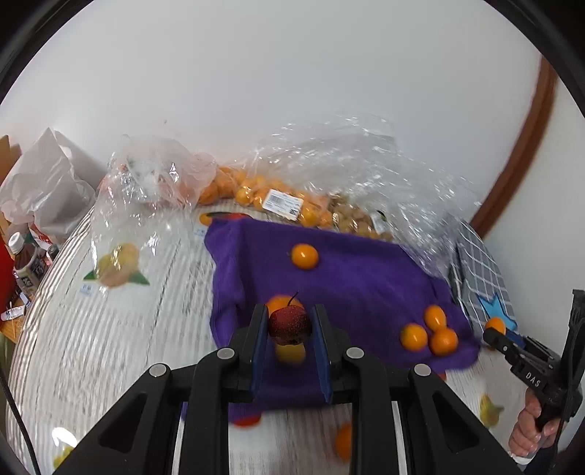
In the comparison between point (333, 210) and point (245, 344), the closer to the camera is point (245, 344).
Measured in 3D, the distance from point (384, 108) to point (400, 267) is 0.304 m.
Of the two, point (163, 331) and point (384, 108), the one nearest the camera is point (163, 331).
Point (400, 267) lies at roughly 0.344 m from the camera.
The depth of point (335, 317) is 0.245 m.
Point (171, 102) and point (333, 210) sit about 0.362 m from each other.
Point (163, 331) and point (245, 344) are 0.145 m apart.
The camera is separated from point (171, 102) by 0.295 m.
